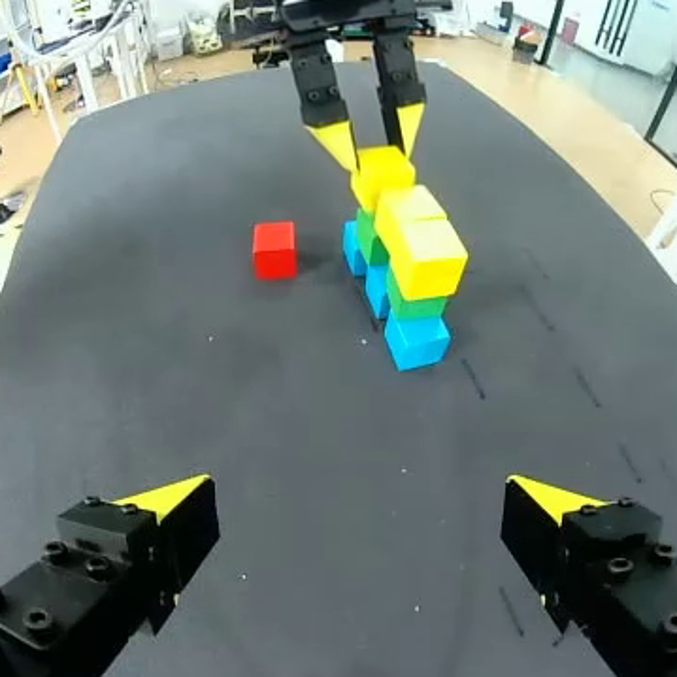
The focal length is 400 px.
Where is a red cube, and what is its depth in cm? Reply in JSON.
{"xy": [276, 257], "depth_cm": 27.4}
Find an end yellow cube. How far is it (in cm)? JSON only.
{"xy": [402, 206], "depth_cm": 21.3}
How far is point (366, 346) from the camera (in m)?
0.264
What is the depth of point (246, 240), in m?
0.310
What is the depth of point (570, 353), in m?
0.278
